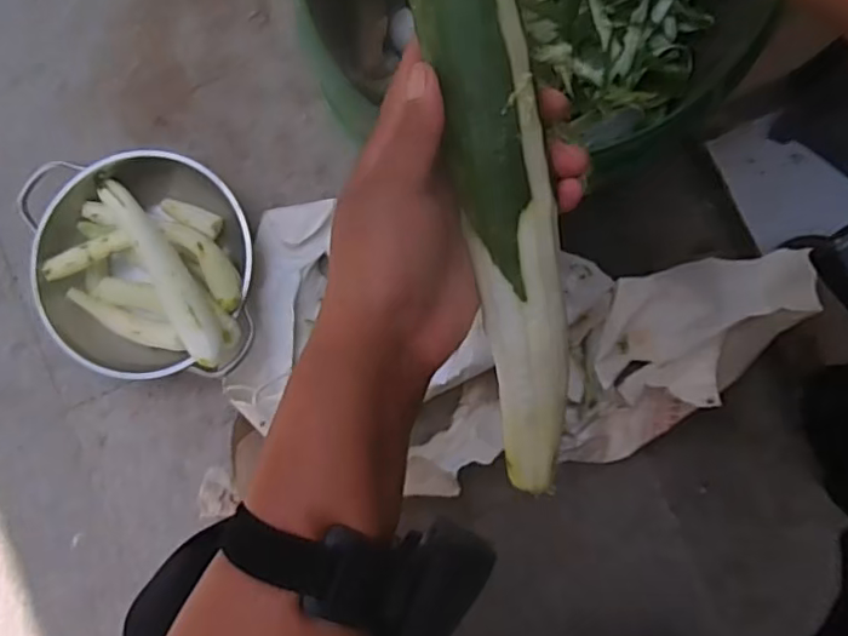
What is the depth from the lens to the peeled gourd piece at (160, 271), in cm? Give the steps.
Edge pixels: (110, 179), (215, 367)
True size across the line of sight ≈ 22.3 cm
Size in pixels = √((215 − 110)² + (367 − 179)²) = 215 px
Focal length ≈ 700 px
Distance from the camera = focal length × true size ÷ size in pixels = 700 × 22.3 ÷ 215 = 72.6 cm
